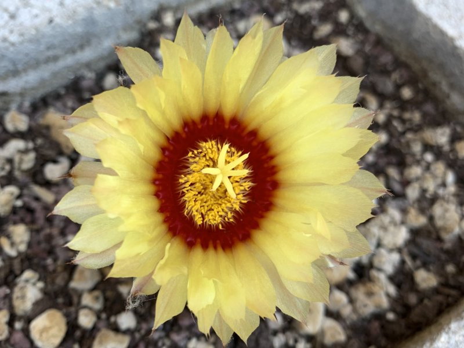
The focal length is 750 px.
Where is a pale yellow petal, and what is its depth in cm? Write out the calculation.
Location: (240, 69)
Edges: (223, 115), (261, 21)
Apparent span = √((261 - 223)² + (115 - 21)²) = 101 px
Physical span ≈ 1.8 cm
Distance from the camera = focal length × physical span / apparent span = 750 × 1.8 / 101 = 13.4 cm
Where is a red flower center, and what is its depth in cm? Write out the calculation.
Location: (178, 168)
Edges: (206, 248), (222, 117)
Apparent span = √((222 - 206)² + (248 - 117)²) = 132 px
Physical span ≈ 2.7 cm
Distance from the camera = focal length × physical span / apparent span = 750 × 2.7 / 132 = 15.3 cm
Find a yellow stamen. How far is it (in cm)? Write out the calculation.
Location: (210, 181)
Edges: (208, 224), (216, 141)
Apparent span = √((216 - 208)² + (224 - 141)²) = 83 px
Physical span ≈ 1.7 cm
Distance from the camera = focal length × physical span / apparent span = 750 × 1.7 / 83 = 15.4 cm
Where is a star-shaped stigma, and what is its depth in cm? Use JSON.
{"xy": [226, 171], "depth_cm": 13.9}
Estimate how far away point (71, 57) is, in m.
0.171
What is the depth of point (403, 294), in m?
0.175
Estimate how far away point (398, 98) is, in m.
0.189
